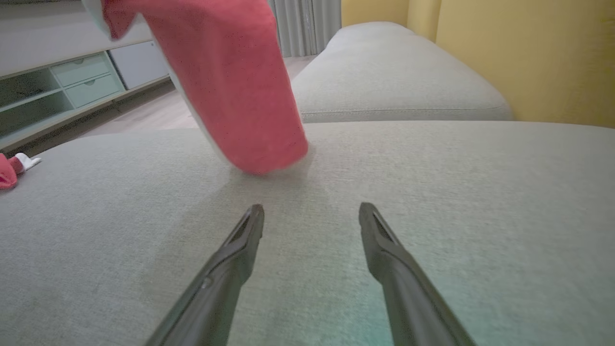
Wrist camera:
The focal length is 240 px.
hey which is further back, the point at (160,286) or the point at (99,157)
Reply in plain English. -> The point at (99,157) is the farther one.
camera to the point at (347,22) distance pls
Reply in plain English. -> The depth is 2.367m.
If I'm looking through this camera, how far away is the point at (371,334)? Reply in plain English. -> I'd say 0.122m.
What distance is the point at (383,26) from the camera at? Reply in plain English. -> Roughly 1.676m from the viewpoint.
I'd like the distance from the camera to the point at (178,201). Reply in plain English. -> Somewhere near 0.223m.
If I'm looking through this camera, how far away is the point at (172,294)? Reply in plain English. -> It's about 0.151m away.
What's the 3D distance the point at (172,294) to the point at (99,157)? Reply in plain English. -> I'd say 0.324m.
